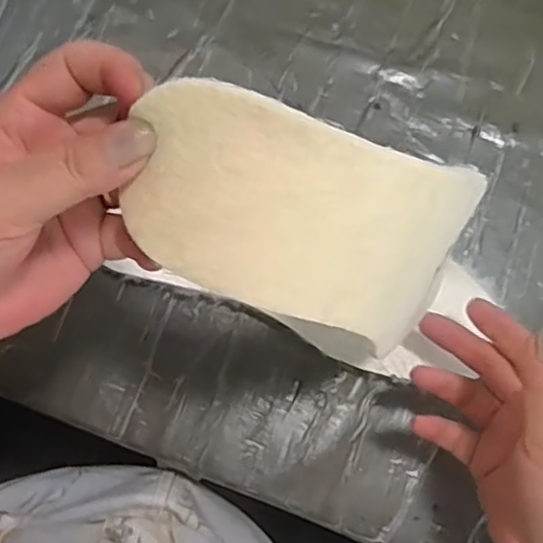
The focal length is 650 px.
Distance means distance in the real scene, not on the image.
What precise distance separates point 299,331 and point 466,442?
11.7 centimetres

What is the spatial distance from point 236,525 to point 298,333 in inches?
5.48

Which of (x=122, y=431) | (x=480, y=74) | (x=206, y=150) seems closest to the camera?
(x=206, y=150)

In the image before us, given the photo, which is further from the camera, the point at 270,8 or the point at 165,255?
the point at 270,8

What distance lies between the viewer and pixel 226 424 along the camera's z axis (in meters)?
0.423

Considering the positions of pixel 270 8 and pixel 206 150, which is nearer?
pixel 206 150

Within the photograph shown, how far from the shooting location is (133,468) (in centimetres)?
45.1

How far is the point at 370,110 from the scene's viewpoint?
475mm

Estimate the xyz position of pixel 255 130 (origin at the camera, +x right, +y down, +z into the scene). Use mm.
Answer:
(-6, -45, 208)

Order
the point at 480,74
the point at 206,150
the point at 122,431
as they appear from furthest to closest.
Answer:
the point at 480,74 → the point at 122,431 → the point at 206,150

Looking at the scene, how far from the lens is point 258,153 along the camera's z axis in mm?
211

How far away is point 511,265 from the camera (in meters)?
0.456

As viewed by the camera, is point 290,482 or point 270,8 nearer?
point 290,482

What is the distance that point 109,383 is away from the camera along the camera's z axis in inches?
16.56

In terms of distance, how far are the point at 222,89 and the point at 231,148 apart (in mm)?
18

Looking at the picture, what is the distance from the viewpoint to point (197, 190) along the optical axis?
215mm

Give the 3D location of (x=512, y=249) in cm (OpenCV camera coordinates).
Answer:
(15.9, -1.5, 45.9)

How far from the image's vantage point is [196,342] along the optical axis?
1.414ft

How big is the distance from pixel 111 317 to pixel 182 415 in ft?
0.268

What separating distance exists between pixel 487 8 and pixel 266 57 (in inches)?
6.47

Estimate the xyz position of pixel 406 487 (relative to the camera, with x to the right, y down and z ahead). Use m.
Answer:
(0.083, 0.137, 0.422)

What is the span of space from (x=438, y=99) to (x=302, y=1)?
0.124 meters

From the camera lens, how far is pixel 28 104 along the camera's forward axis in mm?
230
